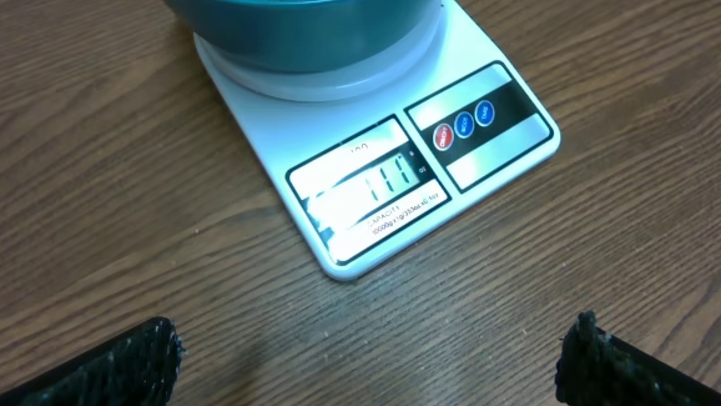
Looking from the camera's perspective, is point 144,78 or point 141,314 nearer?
point 141,314

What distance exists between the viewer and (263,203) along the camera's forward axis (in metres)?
0.22

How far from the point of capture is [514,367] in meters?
0.19

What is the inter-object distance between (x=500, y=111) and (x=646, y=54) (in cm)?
12.9

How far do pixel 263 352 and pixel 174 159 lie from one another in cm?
11.9

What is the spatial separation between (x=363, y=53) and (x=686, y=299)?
0.681 feet

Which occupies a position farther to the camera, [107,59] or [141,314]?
[107,59]

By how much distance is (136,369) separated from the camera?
0.08 m

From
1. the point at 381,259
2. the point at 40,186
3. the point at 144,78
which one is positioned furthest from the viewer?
the point at 144,78

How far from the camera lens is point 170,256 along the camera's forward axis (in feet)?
0.70

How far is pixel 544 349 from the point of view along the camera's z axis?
0.20 metres

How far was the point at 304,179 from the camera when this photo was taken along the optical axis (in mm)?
206

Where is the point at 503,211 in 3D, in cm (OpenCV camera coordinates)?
(7.9, 0.5, 22.0)

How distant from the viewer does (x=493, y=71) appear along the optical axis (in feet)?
0.75

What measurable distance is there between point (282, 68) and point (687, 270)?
0.23m

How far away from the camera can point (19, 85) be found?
0.25 meters

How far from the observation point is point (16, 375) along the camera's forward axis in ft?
0.63

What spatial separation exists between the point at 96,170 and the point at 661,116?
33.8cm

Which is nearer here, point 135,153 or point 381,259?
point 381,259

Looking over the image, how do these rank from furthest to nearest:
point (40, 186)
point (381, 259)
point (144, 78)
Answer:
1. point (144, 78)
2. point (40, 186)
3. point (381, 259)

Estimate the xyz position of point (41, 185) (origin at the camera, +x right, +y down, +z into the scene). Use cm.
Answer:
(-17.5, -1.0, 22.8)

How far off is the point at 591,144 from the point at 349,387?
7.61 inches

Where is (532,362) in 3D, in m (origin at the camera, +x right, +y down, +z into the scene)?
(0.083, 0.077, 0.193)
